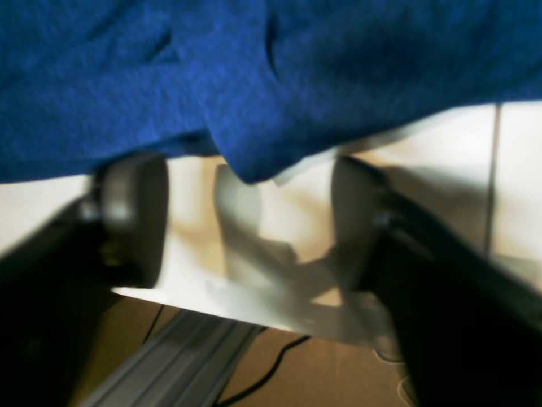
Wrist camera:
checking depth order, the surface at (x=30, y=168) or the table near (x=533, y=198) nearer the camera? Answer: The table near (x=533, y=198)
